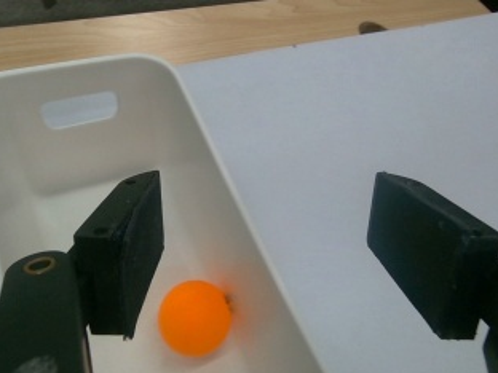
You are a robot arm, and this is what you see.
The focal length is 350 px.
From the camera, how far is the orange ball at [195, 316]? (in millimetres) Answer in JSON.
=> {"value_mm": 191}
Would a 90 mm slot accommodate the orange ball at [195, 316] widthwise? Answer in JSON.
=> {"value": true}
